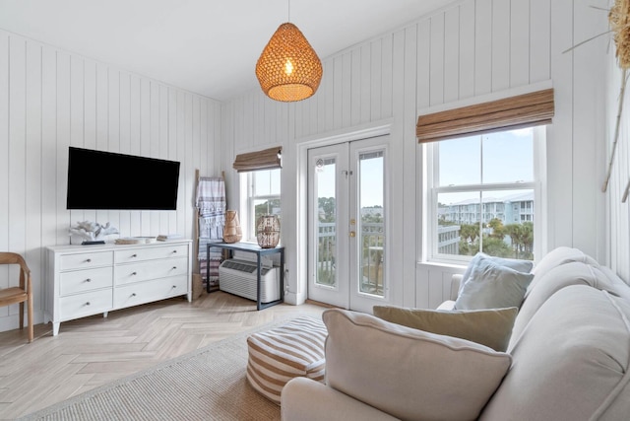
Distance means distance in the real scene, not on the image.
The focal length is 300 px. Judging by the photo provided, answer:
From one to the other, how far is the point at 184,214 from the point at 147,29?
2284 mm

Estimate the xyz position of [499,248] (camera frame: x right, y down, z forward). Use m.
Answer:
(1.48, 0.31, 2.42)

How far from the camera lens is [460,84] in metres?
2.51

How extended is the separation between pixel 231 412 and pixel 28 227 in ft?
9.62

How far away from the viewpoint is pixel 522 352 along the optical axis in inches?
28.5

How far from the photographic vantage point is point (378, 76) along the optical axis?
2994mm

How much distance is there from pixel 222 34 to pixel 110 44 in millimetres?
1236

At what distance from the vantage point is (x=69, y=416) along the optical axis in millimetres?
1678

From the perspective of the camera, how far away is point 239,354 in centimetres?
240

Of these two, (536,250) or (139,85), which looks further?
(139,85)

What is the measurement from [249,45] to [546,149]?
285cm

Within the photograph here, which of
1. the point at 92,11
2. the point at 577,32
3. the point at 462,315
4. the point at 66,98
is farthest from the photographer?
the point at 66,98

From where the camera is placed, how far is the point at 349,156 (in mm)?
3395

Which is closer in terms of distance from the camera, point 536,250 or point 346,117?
point 536,250

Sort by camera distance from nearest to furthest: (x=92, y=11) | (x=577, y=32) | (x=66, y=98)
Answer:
1. (x=577, y=32)
2. (x=92, y=11)
3. (x=66, y=98)

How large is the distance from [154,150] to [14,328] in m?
2.35

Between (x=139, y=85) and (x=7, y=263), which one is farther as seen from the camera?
(x=139, y=85)

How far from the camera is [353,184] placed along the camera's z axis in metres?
3.36

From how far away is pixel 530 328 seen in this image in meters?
0.86

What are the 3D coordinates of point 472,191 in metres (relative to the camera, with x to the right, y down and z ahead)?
(1.33, -0.16, 2.55)

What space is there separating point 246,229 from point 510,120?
353 centimetres

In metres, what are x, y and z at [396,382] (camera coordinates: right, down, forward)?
(0.20, 0.42, 0.74)

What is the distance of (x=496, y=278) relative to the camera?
1654mm
